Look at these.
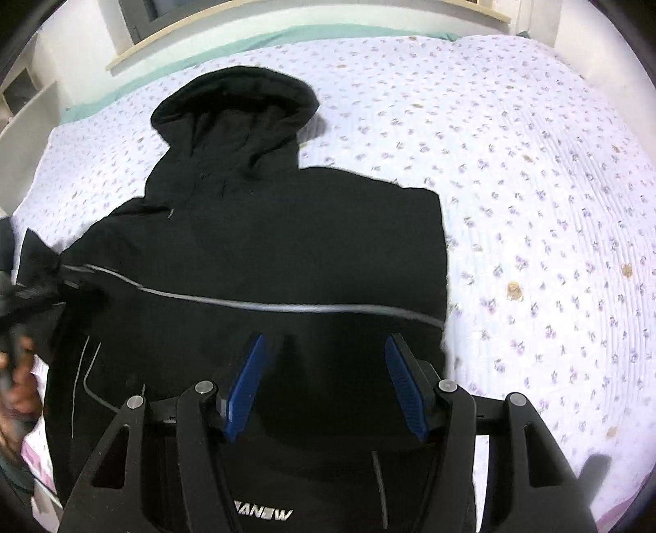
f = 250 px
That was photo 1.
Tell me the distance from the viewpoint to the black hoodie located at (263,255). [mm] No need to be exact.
233 mm.

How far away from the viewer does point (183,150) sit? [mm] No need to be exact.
320 mm.

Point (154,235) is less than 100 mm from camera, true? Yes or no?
No.

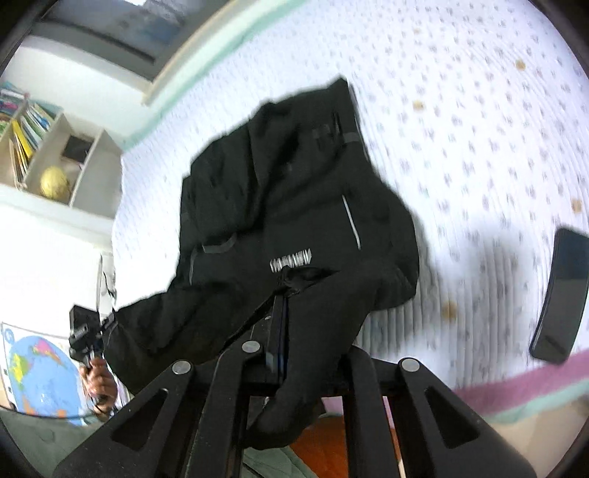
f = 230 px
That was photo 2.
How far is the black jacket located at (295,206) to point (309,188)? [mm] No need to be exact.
36 mm.

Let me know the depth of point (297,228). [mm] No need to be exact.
335 mm.

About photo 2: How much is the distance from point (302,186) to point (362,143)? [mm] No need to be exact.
116 mm.

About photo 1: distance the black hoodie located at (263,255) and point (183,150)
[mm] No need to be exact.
259 mm.

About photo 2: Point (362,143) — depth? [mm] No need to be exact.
307 mm.

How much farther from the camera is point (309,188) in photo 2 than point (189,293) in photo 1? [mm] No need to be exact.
108 mm.

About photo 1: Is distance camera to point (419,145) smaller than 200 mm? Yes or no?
No.

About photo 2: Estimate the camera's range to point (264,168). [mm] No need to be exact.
355 mm.

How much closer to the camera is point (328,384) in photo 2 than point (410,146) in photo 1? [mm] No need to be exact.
248 mm.

